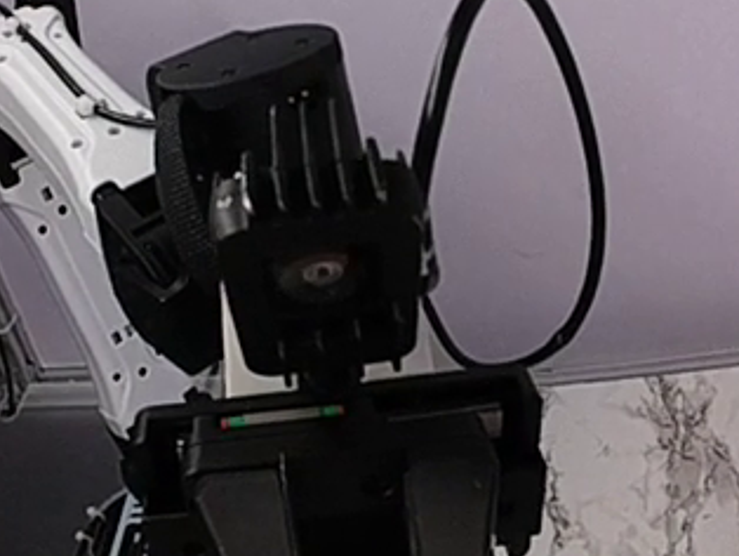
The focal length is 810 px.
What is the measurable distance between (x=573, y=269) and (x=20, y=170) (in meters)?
0.490

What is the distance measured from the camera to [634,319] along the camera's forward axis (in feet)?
2.514

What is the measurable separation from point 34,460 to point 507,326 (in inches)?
18.92

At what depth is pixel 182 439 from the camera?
0.190m

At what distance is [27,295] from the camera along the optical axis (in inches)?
31.01

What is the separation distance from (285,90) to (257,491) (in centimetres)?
11.0

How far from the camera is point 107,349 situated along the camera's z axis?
51.6 cm

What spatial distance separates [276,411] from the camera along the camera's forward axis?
0.631 ft

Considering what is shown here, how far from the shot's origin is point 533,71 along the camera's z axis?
0.634 meters

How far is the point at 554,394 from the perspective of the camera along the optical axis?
2.397 ft

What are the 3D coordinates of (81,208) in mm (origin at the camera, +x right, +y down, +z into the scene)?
(-130, -30, 351)

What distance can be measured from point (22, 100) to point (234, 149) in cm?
21.5

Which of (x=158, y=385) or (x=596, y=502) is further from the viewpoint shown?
(x=596, y=502)

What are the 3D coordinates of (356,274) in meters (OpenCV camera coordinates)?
(-0.002, -0.001, 0.141)

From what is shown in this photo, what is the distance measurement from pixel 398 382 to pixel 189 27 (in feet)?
1.664

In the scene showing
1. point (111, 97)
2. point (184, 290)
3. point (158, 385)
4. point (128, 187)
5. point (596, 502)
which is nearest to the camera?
point (184, 290)

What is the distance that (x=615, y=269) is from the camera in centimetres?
73.5

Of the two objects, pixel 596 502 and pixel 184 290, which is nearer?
pixel 184 290

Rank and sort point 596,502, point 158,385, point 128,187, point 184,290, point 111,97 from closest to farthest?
point 184,290 < point 128,187 < point 111,97 < point 158,385 < point 596,502

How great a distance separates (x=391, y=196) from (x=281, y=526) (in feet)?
0.251

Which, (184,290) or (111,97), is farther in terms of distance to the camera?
(111,97)

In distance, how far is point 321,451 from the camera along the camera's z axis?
0.180 meters

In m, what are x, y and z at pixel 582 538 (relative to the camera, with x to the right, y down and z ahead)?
(0.163, 0.202, 0.593)
